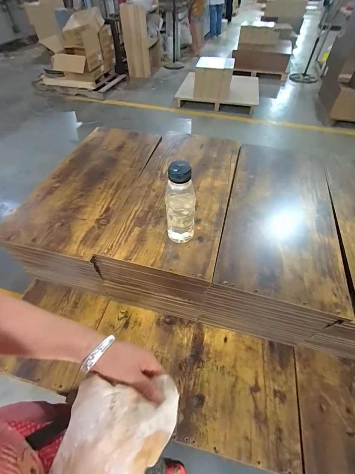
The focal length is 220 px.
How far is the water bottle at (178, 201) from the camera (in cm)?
44.4
